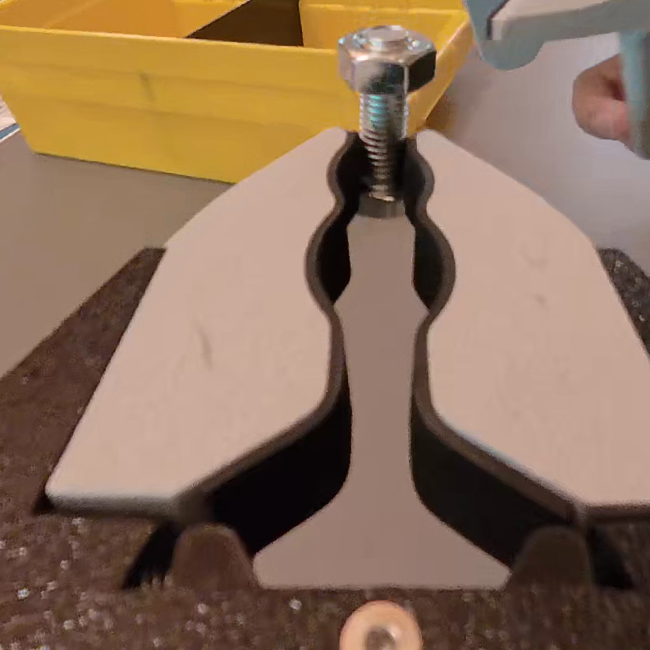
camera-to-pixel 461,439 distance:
71 mm.
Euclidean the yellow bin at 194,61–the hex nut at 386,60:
275 mm.
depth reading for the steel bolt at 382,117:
120 mm.
